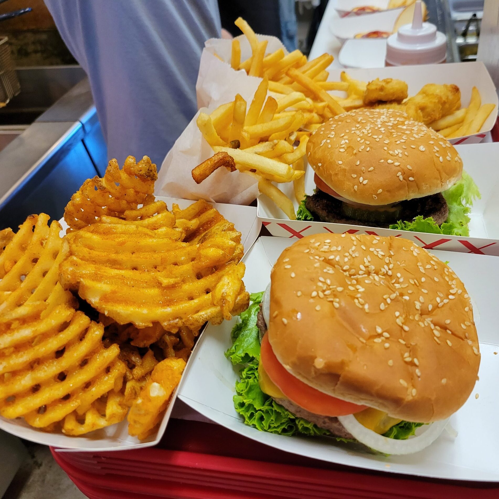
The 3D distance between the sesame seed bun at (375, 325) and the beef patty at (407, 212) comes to 153mm.
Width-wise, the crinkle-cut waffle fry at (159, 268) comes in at 59mm.
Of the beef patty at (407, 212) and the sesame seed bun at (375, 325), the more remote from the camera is the beef patty.
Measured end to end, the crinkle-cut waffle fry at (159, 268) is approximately 98mm.
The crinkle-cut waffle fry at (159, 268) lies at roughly 300mm from the camera.
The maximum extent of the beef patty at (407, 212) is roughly 102mm.
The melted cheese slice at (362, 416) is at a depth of 277mm.
